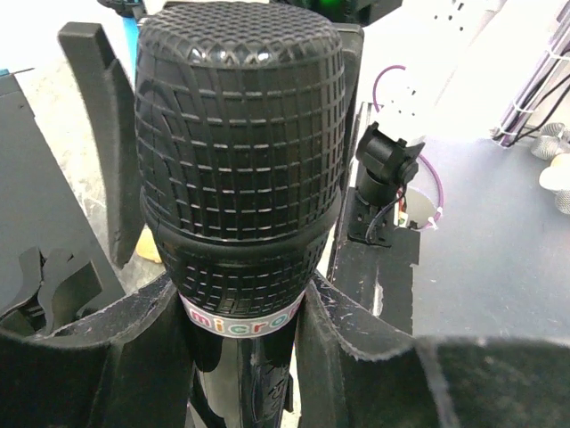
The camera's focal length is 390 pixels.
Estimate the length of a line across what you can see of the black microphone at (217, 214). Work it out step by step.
Physical size ≈ 4.4 cm
Endpoints: (145, 214), (337, 214)
Size in pixels = 337 - 145 = 192 px
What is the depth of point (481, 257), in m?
0.59
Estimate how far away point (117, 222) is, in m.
0.21
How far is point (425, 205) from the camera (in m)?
0.66
